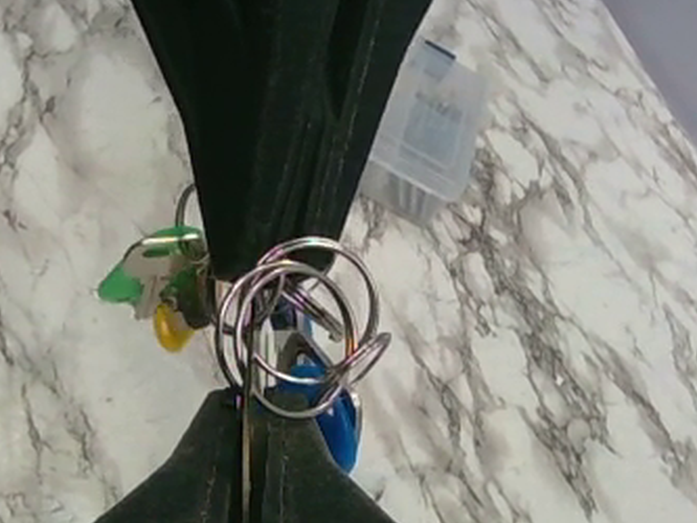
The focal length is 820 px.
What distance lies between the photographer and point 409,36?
0.121 metres

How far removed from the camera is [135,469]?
1.165ft

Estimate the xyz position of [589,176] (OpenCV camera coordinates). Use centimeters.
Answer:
(19.4, -6.8, 68.2)

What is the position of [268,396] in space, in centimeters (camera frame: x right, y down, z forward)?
(-1.3, 2.1, 12.9)

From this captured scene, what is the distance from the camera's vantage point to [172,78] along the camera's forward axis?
0.138 metres

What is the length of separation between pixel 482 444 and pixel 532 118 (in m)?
0.334

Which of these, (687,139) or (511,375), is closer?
(511,375)

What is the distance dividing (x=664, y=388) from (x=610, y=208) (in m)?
0.165

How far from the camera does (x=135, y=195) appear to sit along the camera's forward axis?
45.0 centimetres

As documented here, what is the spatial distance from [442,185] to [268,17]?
41.1 centimetres

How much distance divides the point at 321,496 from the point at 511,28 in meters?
0.742

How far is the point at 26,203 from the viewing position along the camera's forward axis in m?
0.413

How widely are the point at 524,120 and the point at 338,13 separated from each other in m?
0.595

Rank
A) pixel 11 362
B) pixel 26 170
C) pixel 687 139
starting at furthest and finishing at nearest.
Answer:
pixel 687 139 > pixel 26 170 > pixel 11 362

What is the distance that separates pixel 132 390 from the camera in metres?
0.378

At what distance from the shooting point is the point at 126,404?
1.222 feet

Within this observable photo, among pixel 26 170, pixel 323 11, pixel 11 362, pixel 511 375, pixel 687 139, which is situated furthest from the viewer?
pixel 687 139

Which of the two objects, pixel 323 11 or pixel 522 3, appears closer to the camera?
pixel 323 11

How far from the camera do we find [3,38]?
47.6 centimetres

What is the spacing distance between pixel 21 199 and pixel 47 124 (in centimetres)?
5.9

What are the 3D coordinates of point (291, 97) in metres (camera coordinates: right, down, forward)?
(-0.008, -0.023, 0.117)

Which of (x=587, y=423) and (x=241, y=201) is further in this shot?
(x=587, y=423)

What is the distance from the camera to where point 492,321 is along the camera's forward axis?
523 mm
